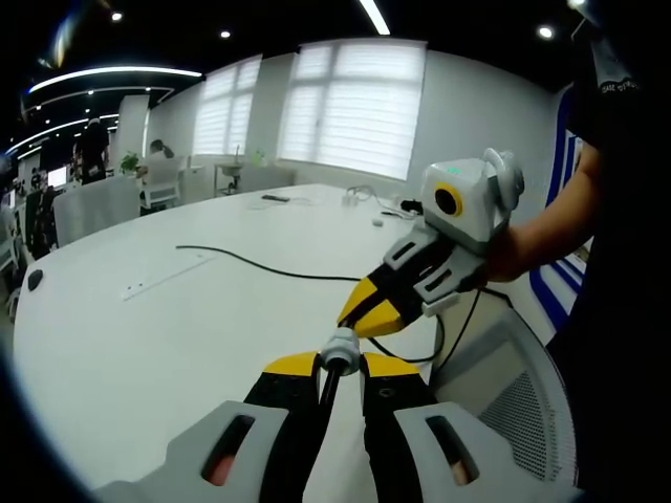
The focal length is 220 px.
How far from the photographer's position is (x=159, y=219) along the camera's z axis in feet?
2.370

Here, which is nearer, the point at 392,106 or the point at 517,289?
the point at 517,289

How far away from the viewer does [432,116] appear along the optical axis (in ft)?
5.972

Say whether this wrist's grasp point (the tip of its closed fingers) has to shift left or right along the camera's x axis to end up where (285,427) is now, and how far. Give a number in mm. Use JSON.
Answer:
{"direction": "left", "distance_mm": 20}

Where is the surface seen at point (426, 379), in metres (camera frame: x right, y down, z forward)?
(0.141, 0.205, 0.300)

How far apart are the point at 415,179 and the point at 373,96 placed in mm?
1095

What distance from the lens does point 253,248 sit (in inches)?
24.82

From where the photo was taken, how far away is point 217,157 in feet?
11.164

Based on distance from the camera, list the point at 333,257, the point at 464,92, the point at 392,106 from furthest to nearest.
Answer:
the point at 392,106, the point at 464,92, the point at 333,257

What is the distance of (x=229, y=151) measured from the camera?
3.232m

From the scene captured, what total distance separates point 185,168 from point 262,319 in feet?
11.922

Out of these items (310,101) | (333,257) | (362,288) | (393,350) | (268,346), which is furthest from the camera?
(310,101)

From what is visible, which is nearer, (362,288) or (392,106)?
(362,288)

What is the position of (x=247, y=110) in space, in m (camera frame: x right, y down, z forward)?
(-1.483, -2.324, 2.828)

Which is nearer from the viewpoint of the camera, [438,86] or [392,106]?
[438,86]

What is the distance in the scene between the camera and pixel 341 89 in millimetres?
2168

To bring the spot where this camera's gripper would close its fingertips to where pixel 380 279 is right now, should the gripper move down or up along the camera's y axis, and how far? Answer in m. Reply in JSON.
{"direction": "up", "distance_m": 0.036}

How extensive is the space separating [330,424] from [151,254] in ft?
2.096

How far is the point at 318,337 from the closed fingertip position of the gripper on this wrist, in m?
0.268

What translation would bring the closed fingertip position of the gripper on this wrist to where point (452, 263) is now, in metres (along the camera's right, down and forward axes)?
(0.093, -0.050, 0.058)

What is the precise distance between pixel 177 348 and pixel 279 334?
0.597 feet

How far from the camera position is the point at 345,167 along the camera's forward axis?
8.147 feet

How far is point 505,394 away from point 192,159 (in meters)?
5.394

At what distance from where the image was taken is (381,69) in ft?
6.183

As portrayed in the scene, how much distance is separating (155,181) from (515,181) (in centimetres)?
315.9

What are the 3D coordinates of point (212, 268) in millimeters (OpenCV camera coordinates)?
(-320, 37, 494)

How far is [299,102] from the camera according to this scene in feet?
8.012
